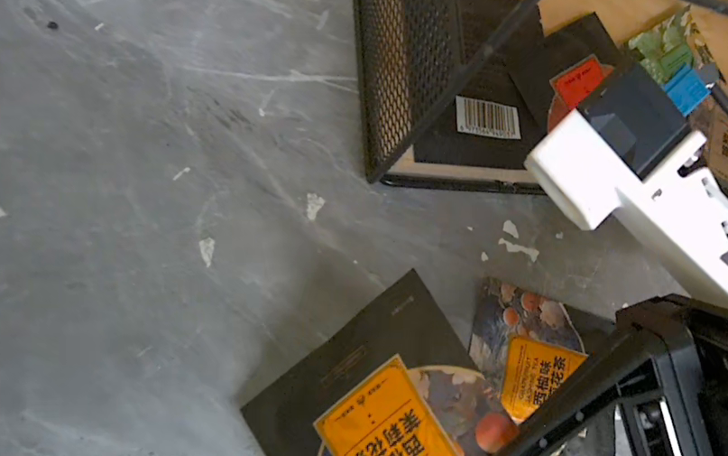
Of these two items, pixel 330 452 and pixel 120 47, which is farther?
pixel 120 47

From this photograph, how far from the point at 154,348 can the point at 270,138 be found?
0.089 metres

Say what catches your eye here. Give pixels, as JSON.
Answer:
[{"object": "barcode-backed sachet", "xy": [480, 97]}]

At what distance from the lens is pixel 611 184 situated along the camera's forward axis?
172 millimetres

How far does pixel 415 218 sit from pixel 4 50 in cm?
15.4

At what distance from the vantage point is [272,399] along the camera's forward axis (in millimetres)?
241

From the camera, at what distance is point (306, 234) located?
272 millimetres

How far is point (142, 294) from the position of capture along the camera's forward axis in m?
0.250

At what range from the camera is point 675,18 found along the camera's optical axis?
35.6 cm

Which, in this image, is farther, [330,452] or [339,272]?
[339,272]

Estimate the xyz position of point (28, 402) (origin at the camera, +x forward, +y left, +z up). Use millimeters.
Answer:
(234, 101, -53)

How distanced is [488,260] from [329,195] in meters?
0.080

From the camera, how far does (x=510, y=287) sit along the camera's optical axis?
11.55 inches

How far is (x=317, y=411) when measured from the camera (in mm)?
221

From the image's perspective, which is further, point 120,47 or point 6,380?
point 120,47

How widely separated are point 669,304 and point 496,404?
67mm

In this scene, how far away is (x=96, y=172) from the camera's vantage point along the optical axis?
0.843 ft

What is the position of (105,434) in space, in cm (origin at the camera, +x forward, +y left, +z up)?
(23.7, 8.1, -6.6)
